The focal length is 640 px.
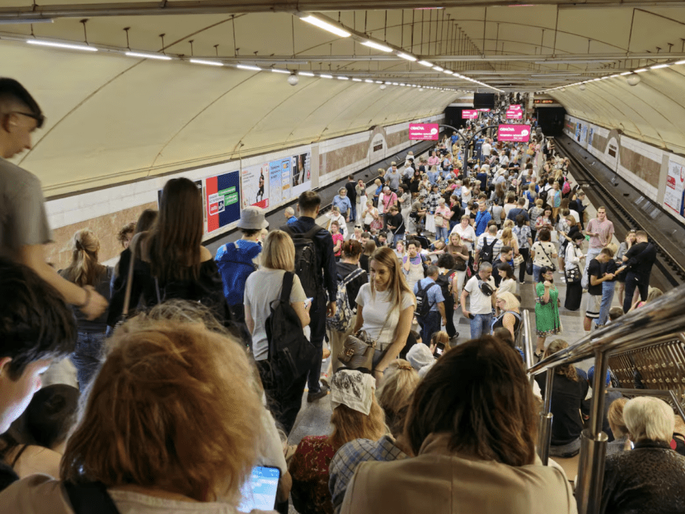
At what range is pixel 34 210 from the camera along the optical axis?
244cm

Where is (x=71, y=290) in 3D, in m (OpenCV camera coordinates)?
(-1.02, 0.13, 2.39)

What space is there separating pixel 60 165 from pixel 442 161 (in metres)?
19.2

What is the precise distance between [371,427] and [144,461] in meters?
2.05

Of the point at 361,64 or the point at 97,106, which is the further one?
the point at 361,64

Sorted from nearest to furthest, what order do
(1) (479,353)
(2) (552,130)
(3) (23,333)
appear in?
(3) (23,333), (1) (479,353), (2) (552,130)

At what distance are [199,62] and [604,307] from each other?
7.15 m

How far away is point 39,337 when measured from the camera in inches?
59.2

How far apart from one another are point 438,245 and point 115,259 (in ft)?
20.7

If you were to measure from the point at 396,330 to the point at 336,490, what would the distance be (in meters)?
2.91

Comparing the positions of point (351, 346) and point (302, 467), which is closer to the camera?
point (302, 467)

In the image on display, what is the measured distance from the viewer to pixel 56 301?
158cm

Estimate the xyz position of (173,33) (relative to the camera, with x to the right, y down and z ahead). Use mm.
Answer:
(-2503, -3295, 9420)

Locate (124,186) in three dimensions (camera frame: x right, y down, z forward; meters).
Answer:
(-4.33, -1.39, 12.63)

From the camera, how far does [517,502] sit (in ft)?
5.29

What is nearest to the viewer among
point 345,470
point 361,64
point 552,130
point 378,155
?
point 345,470

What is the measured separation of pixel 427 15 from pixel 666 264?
8.60m

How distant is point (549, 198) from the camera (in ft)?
50.4

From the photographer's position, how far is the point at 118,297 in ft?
10.6

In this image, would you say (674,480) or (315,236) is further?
(315,236)

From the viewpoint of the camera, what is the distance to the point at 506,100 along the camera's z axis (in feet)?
203

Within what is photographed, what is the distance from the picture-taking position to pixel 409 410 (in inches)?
73.7

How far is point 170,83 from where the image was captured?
11.0 m
